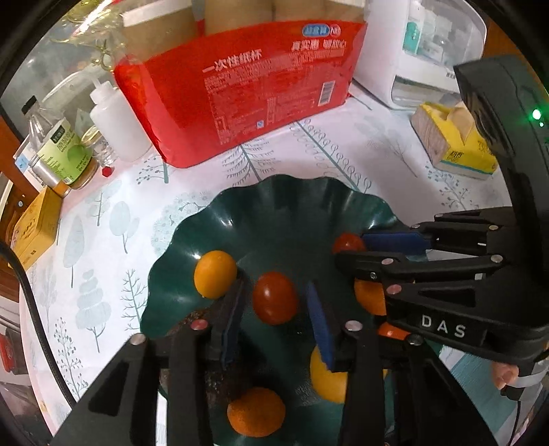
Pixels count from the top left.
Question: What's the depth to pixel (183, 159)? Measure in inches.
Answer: Approximately 8.3 inches.

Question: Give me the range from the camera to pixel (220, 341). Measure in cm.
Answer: Approximately 7.1 centimeters.

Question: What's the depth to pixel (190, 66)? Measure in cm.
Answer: Approximately 11.5 centimeters.

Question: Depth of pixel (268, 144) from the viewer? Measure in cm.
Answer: Approximately 23.7 centimeters.

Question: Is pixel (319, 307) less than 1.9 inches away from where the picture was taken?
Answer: No.

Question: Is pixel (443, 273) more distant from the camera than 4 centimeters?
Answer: Yes.

